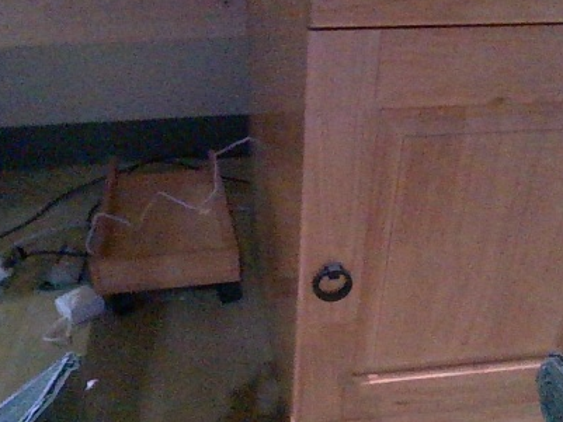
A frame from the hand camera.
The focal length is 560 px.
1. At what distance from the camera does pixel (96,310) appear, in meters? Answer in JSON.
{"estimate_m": 1.085}
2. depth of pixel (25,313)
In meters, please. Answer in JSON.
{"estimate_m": 1.165}
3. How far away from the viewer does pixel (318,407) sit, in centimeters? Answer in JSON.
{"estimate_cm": 63.3}
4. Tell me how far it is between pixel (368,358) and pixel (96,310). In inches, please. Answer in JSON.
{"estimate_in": 25.8}
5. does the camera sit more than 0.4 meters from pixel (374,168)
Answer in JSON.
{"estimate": true}
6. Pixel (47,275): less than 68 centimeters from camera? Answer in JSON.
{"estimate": false}
